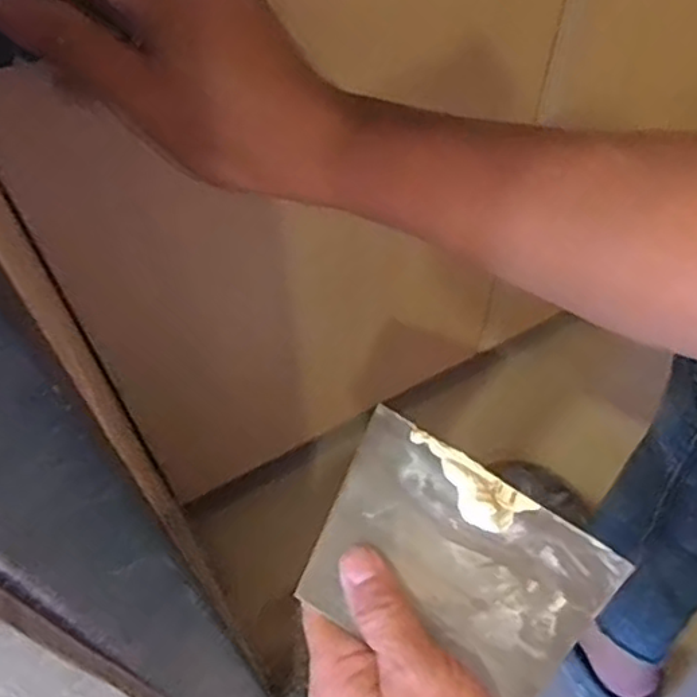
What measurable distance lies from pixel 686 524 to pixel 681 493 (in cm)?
3.3

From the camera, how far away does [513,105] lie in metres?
0.55

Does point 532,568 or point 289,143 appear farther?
point 532,568

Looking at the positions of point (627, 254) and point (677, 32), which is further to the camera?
point (677, 32)

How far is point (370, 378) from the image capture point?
2.711 feet

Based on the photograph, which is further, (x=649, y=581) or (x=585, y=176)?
(x=649, y=581)

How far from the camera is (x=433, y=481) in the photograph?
1.234 ft

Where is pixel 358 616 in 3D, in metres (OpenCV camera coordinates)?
(0.005, 0.119, 0.340)

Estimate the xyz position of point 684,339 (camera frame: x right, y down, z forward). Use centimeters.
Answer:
(14.6, -0.4, 32.6)

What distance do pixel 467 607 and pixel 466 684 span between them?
0.04 metres

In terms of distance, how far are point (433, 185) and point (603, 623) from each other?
529 mm

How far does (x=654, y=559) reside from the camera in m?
0.62

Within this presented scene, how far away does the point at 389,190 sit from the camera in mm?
316

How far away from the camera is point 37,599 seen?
241 millimetres

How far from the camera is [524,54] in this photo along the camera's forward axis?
0.52 meters

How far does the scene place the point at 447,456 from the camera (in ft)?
1.24

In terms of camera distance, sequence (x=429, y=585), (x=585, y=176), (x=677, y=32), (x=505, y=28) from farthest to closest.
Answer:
(x=677, y=32), (x=505, y=28), (x=429, y=585), (x=585, y=176)

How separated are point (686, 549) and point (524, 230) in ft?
1.29

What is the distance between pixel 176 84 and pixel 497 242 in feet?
0.46

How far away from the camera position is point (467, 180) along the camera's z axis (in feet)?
1.02

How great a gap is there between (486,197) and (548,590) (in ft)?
0.61

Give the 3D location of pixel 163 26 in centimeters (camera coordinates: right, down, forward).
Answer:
(-6.7, -11.9, 29.5)

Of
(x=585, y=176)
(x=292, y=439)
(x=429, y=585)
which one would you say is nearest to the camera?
(x=585, y=176)
